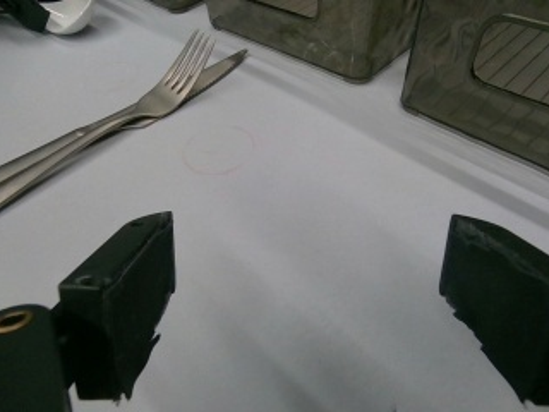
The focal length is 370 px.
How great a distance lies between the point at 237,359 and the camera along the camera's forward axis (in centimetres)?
13.0

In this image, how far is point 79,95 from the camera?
25.0cm

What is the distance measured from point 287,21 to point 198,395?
0.717 feet

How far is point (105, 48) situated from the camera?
290 mm

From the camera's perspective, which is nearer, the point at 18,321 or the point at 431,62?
the point at 18,321

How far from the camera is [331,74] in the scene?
240 millimetres

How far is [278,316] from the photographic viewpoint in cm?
13.9

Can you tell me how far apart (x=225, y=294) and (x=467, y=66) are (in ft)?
0.491

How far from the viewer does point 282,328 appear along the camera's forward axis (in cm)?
13.6

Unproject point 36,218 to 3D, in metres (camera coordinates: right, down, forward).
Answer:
(-0.116, 0.006, 0.180)

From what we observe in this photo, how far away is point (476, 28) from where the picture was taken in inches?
6.33

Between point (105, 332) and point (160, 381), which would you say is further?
point (160, 381)

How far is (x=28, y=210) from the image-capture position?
18.5cm

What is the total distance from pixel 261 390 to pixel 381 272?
0.063m

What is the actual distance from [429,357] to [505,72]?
0.163m

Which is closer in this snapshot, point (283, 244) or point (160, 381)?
point (160, 381)

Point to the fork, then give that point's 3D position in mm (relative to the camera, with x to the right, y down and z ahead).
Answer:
(165,86), at (-69, -76, 237)

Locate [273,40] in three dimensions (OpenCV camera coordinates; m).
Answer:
(-0.001, -0.115, 0.258)
